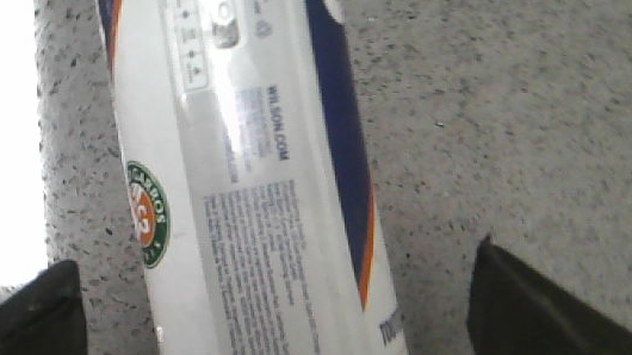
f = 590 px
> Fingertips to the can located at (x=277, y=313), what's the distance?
Close to 1.3cm.
